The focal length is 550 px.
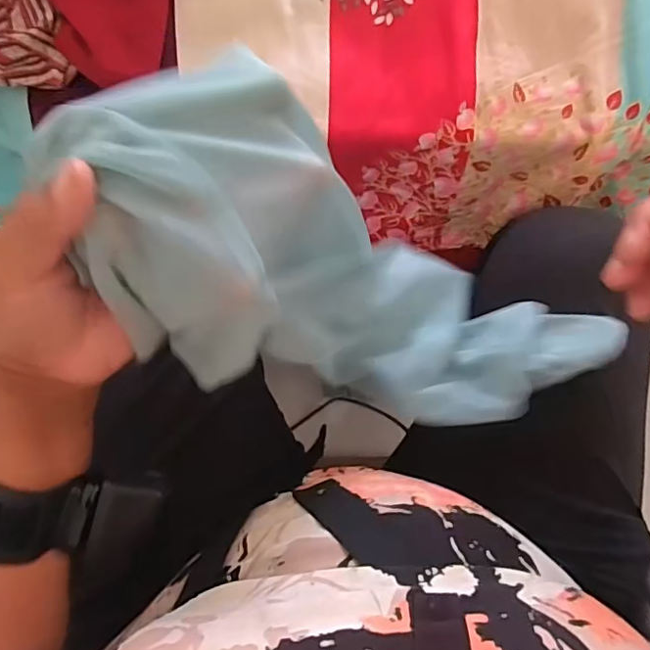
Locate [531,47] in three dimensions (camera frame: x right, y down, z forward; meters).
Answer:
(0.154, -0.208, 0.415)

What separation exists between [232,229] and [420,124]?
264 mm

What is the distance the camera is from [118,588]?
1.114 feet

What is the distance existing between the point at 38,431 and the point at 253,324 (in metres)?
0.116

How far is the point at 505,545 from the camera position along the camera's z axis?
344 millimetres

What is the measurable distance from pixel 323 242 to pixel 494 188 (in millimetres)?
273

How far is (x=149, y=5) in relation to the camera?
1.239 ft

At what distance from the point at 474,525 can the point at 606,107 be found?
326mm

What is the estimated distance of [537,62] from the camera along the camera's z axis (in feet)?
1.370

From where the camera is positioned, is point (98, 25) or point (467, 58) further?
point (467, 58)

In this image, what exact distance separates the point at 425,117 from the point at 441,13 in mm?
73

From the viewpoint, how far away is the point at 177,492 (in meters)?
0.377

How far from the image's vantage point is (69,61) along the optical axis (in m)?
0.381

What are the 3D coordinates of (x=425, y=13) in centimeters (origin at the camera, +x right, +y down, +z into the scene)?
(7.4, -23.0, 40.8)

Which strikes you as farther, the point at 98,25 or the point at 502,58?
the point at 502,58

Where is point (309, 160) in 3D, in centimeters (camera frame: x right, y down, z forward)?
(-0.6, -6.8, 22.6)

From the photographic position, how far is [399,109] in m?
0.419

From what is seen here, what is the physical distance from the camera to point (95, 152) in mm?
193

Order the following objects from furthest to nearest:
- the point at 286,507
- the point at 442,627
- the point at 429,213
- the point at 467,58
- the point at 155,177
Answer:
1. the point at 429,213
2. the point at 467,58
3. the point at 286,507
4. the point at 442,627
5. the point at 155,177

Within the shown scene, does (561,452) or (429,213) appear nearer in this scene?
(561,452)

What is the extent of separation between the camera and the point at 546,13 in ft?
1.338

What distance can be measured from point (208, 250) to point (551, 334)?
25.7 cm

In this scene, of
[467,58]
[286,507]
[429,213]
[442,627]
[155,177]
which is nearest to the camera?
[155,177]
